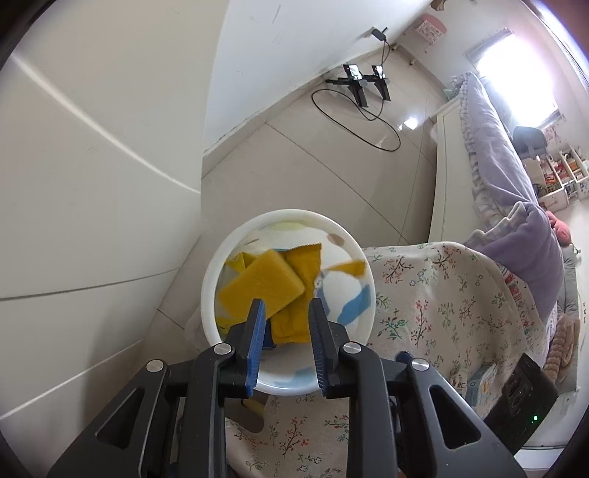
Of the white trash bin at 236,239 and the floral tablecloth at 442,302, the lower depth value goes to the white trash bin.
The direct distance between the white trash bin at 236,239 and the floral tablecloth at 442,302 works out to 0.303 m.
The distance between the lens and the spot at pixel 242,421 is 0.420 m.
Relative to the camera, the spot at pixel 307,197 sits at a depth of 0.628 m.
In camera coordinates, the spot at pixel 432,119 has a depth of 1.197 m.
Relative to the camera, the spot at pixel 264,171 sits at a depth of 0.599 m.
The camera sees the spot at pixel 290,163 at a depth of 0.636 m.
The image puts the spot at pixel 200,92 at a depth of 0.127 m.
